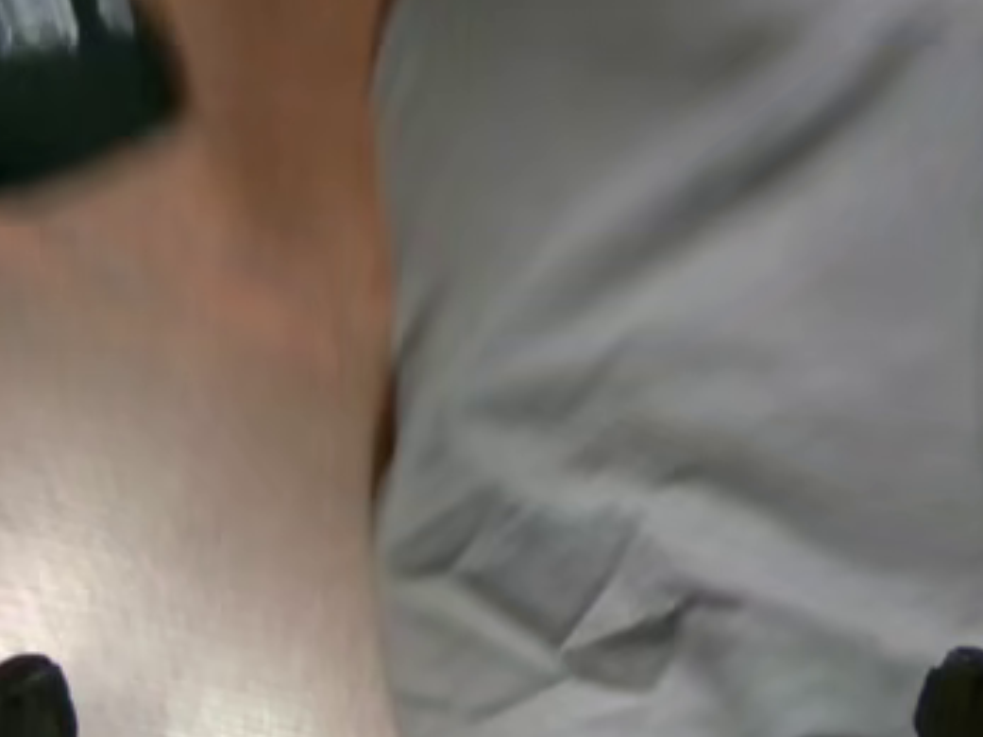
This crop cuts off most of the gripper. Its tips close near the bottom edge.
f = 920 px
Q1. how far sideways is the grey cloth at 899,199 from the tool tip
I need it in centimetres.
A1. Right: 12.7cm.

Q2. What is the forward (approach-axis) distance from the jaw tips to the grey cloth at 899,199, in centimetres?
A2. 21.6cm.

